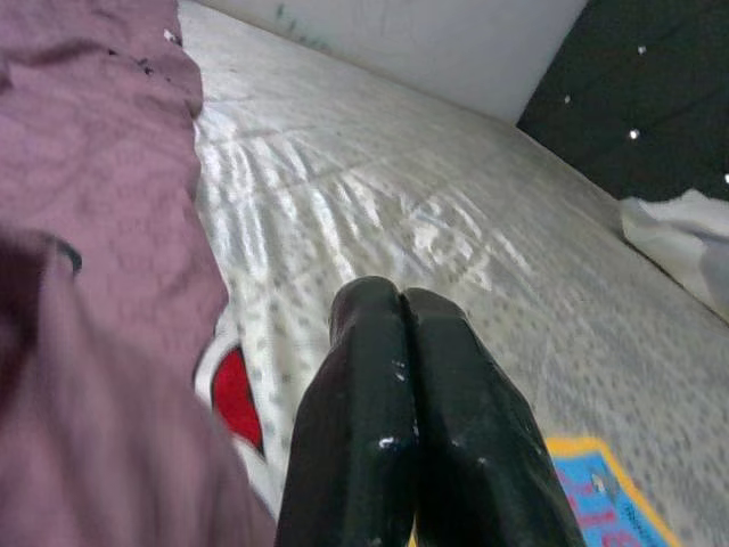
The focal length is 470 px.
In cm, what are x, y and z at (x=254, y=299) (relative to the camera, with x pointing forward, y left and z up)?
(30.1, 7.4, -1.8)

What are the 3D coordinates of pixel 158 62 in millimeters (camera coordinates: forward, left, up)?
(535, 245, 245)

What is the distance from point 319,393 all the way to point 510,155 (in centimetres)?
116.2

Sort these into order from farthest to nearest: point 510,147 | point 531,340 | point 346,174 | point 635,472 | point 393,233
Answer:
1. point 510,147
2. point 346,174
3. point 393,233
4. point 531,340
5. point 635,472

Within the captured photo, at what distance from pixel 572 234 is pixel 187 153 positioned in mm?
646

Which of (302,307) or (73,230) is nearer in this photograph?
(73,230)

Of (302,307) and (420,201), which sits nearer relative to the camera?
(302,307)

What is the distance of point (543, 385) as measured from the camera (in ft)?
1.160

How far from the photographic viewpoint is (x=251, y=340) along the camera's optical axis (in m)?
0.270

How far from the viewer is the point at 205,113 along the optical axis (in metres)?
0.527

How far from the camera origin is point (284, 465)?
0.216 meters

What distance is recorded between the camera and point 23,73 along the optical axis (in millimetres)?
373

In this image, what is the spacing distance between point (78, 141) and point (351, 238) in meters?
0.222

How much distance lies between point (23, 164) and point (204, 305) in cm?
15.1

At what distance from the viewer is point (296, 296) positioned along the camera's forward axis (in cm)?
32.0

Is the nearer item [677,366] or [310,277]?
[310,277]

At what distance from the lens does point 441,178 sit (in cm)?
71.0

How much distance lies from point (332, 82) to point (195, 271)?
0.795 metres

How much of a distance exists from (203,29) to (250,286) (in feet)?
2.497

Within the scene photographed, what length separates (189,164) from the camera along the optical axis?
32.9 centimetres

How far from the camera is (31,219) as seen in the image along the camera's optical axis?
237 millimetres

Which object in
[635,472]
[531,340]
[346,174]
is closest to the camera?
[635,472]

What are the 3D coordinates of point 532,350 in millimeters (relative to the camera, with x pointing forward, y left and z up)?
(391, -140, -67)
